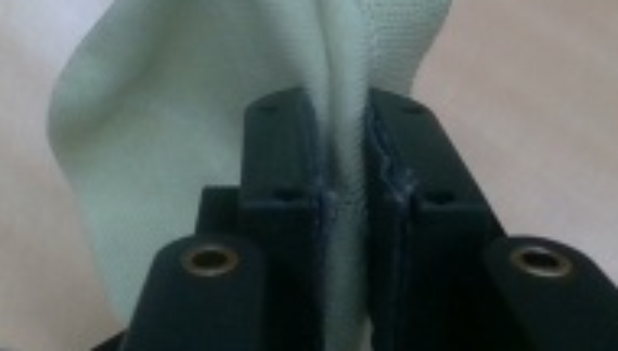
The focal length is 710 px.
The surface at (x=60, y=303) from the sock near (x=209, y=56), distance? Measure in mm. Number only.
72
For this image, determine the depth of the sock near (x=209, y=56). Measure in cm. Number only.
13.3
